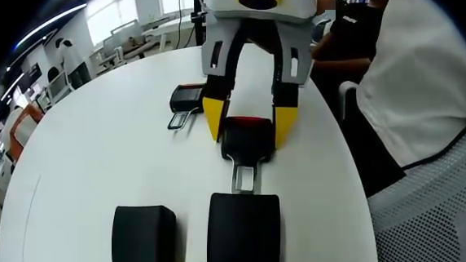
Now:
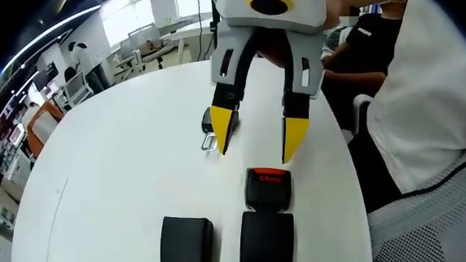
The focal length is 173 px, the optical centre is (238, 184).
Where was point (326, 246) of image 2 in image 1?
[322, 238]
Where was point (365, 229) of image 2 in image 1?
[366, 216]
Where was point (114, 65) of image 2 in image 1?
[97, 64]
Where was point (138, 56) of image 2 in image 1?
[120, 53]
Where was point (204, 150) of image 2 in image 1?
[172, 129]
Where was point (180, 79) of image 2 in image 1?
[156, 66]
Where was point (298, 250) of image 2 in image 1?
[287, 245]
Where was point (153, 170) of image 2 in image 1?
[117, 155]
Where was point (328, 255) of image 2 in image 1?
[326, 248]
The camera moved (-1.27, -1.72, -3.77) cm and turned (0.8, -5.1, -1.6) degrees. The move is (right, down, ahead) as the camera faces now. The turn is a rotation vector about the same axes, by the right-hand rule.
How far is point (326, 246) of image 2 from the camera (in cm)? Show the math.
In image 1: (322, 238)
Lens distortion: too large to triangulate
Depth by eye ≈ 16.3 cm
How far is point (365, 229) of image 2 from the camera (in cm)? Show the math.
In image 1: (366, 216)
Lens distortion: too large to triangulate
Depth by eye ≈ 16.6 cm
